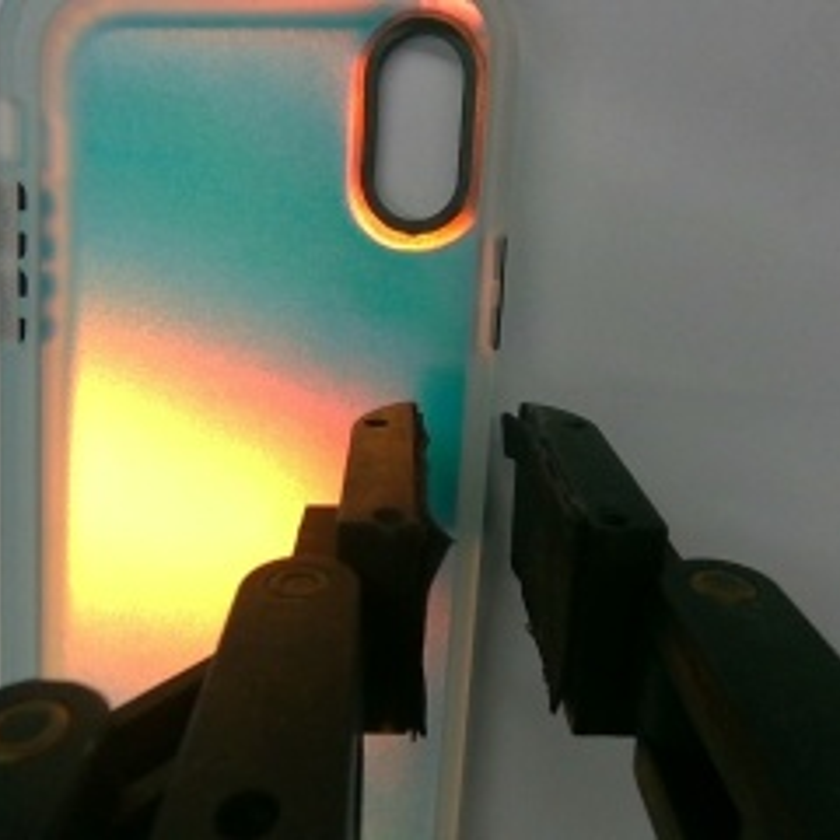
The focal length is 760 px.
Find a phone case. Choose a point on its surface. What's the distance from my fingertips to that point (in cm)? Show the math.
Where the fingertips would meet: pixel (464, 463), depth ≈ 11.2 cm
Phone case: pixel (232, 306), depth ≈ 11.7 cm
Ahead = object depth − fingertip depth = 11.7 − 11.2 = 0.5 cm
Right of the fingertips ≈ -3.5 cm
Down from the fingertips ≈ -2.4 cm
Distance = √(ahead² + right² + down²) = √(0.5² + (-3.5)² + (-2.4)²) = 4.3 cm
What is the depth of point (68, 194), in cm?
11.7
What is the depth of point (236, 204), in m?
0.115
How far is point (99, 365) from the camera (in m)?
0.120
